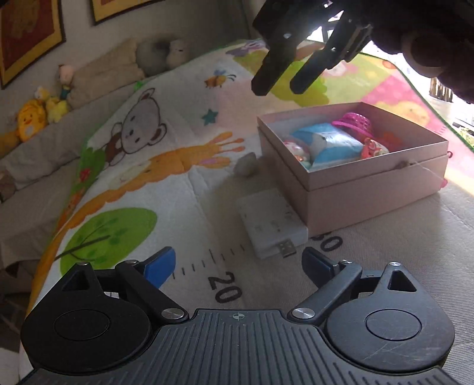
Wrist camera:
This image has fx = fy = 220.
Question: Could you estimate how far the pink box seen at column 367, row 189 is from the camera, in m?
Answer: 0.175 meters

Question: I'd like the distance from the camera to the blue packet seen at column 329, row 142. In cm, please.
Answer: 25.5 centimeters

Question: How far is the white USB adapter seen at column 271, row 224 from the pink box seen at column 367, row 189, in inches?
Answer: 3.7 inches

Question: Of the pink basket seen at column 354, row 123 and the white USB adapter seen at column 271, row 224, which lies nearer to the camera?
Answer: the white USB adapter

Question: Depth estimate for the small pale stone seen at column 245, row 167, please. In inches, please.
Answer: 12.2 inches

